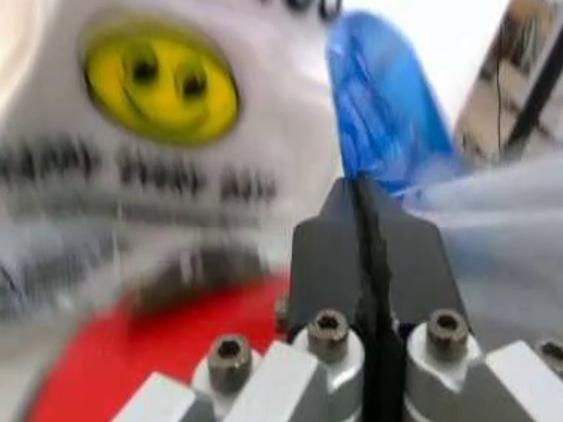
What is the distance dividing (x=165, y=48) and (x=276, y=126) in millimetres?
103

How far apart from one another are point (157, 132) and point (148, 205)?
0.161ft

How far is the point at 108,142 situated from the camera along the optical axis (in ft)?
1.189

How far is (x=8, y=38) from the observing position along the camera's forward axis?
0.244m

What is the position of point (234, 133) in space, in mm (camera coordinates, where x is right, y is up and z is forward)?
(-36, 46, 394)

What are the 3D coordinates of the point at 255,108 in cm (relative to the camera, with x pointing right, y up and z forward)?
(-1.9, 6.1, 39.2)

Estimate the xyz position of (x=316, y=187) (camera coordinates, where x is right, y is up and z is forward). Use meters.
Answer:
(0.035, 0.016, 0.464)

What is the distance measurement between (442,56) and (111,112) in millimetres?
432

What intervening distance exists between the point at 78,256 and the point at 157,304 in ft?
0.669

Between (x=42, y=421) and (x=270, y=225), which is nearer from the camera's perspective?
(x=42, y=421)

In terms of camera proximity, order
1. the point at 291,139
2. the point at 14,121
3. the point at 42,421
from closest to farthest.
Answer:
the point at 42,421 → the point at 14,121 → the point at 291,139

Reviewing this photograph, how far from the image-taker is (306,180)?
0.451m

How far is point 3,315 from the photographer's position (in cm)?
34.5

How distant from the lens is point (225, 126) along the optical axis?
388 mm

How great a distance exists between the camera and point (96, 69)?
0.339m

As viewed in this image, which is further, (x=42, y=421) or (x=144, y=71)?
(x=144, y=71)

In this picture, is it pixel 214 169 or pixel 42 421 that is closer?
pixel 42 421

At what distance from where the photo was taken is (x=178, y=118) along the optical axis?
14.66 inches

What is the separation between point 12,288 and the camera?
0.347 m

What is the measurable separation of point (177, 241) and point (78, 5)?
0.162 meters

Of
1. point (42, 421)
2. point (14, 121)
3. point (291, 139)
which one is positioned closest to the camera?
point (42, 421)

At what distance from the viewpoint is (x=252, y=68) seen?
1.236 feet

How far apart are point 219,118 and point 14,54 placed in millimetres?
160
